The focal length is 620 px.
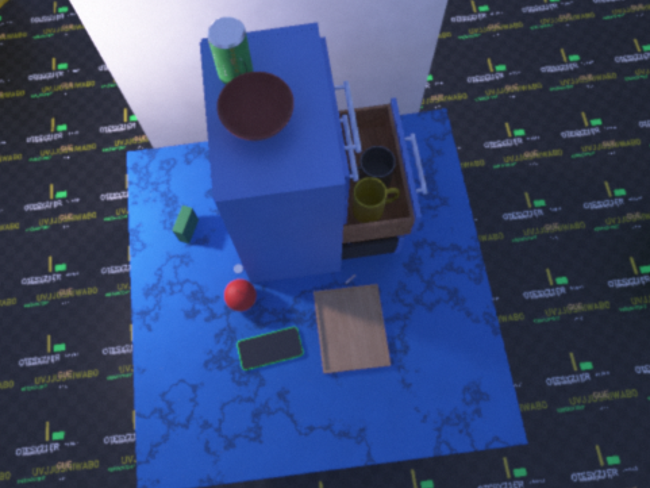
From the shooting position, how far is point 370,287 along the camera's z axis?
1.55 meters

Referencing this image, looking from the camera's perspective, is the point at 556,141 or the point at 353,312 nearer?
the point at 353,312

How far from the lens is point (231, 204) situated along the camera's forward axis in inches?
42.63

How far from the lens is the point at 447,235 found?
1.60m

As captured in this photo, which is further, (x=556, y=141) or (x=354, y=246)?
(x=556, y=141)

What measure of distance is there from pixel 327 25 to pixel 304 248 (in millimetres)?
640

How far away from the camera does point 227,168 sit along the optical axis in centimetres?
108.2

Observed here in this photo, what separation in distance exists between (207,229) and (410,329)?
1.887 ft

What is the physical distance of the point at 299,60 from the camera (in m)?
1.15

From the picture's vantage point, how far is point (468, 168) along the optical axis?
2443 mm

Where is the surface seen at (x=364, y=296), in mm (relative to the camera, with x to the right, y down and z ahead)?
(96, 130, 1544)

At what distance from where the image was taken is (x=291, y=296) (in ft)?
5.08

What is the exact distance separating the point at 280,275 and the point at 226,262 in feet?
0.50

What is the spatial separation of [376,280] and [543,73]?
59.18 inches

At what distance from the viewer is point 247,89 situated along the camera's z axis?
1.11 m

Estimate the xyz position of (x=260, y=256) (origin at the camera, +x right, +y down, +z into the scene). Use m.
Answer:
(-0.144, 0.027, 1.369)

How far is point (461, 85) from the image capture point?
8.418 feet

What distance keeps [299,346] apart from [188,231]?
402mm

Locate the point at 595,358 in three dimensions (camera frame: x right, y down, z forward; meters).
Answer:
(0.931, 0.396, 2.203)

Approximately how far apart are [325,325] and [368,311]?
0.11 m
